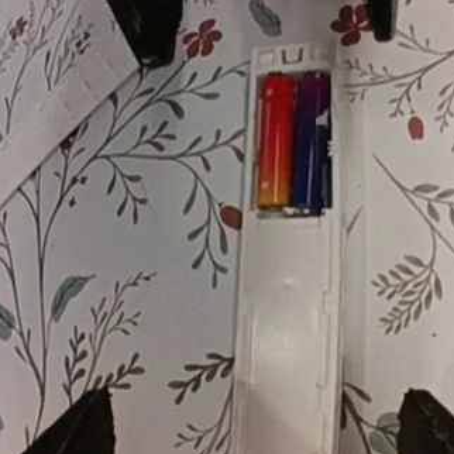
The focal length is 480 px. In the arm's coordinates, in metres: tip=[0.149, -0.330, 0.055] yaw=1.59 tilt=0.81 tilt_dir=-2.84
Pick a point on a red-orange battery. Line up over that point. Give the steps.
Red-orange battery: at (277, 88)
Where the gripper would land: (291, 395)
Offset right in the image ~ -0.002 m
Offset up in the image ~ 0.092 m
Image right, in the arm's axes = (cos(yaw), sin(yaw)) = (cos(1.59), sin(1.59)) = (-0.019, 1.000)
Image up, in the arm's axes = (-sin(yaw), cos(yaw)) = (-1.000, -0.019)
Move = offset right * image right + offset up * image up = -0.002 * (-0.019, 1.000) + 0.092 * (-1.000, -0.019) = (-0.092, -0.004) m
New position = tip + move = (0.149, -0.330) + (-0.092, -0.004) = (0.057, -0.334) m
Distance to move = sqrt((-0.092)**2 + (-0.004)**2) = 0.092 m
Lined up before the move (within 0.02 m)? 0.092 >= 0.02, so no
